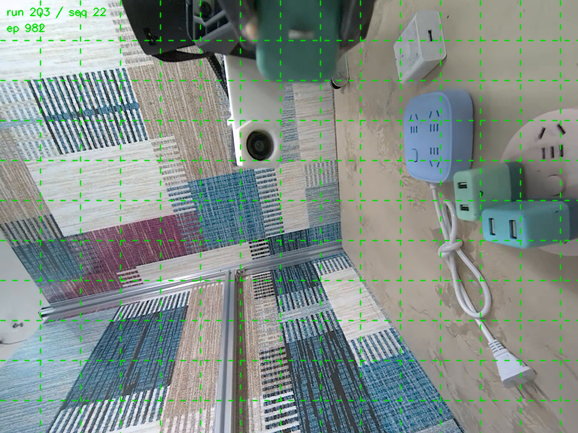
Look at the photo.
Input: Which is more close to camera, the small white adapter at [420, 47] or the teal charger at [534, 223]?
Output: The teal charger, I think.
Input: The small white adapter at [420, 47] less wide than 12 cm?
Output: Yes.
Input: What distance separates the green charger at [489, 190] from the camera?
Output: It's about 23.0 cm away.
